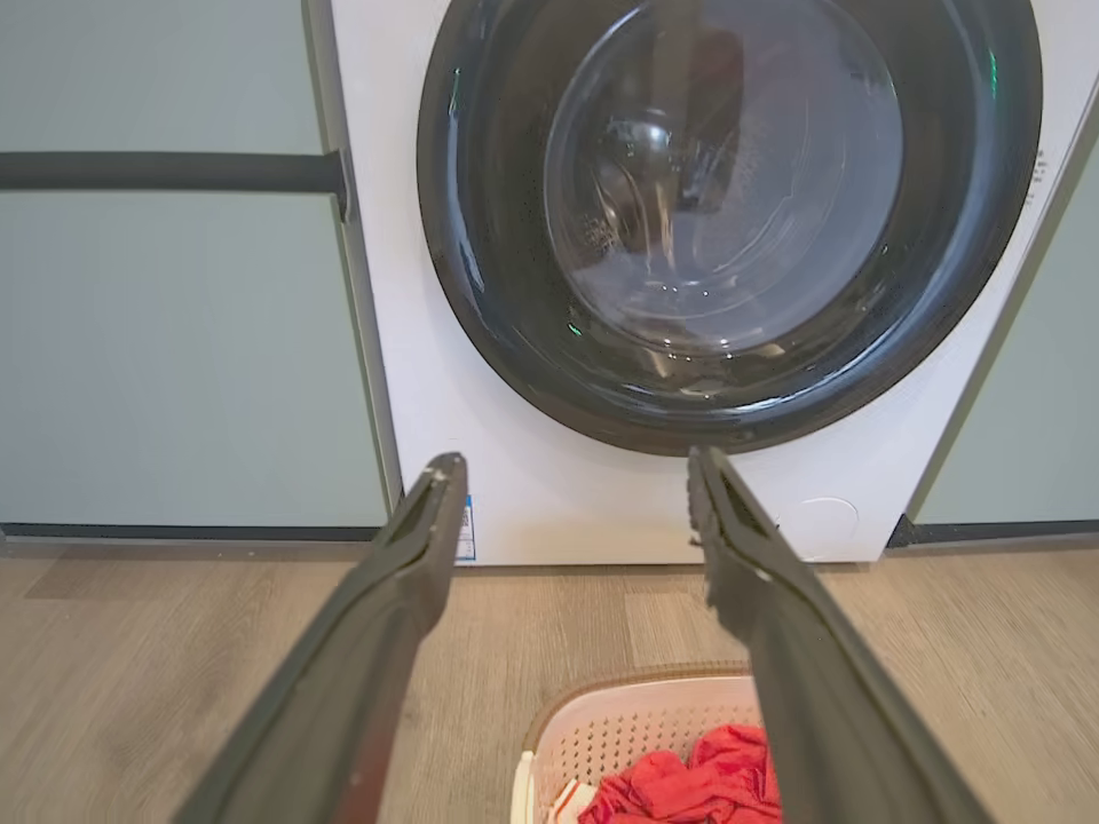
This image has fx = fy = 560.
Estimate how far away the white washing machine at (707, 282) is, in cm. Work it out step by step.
Real size ≈ 59.8 cm
Endpoints: (370, 282), (1013, 282)
Size in pixels = 1013 − 370 = 643 px
Distance = focal length × real size ÷ size in pixels = 560 × 59.8 ÷ 643 = 52.1 cm
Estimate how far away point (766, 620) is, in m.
0.07
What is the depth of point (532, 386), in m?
0.52
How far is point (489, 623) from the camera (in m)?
0.66
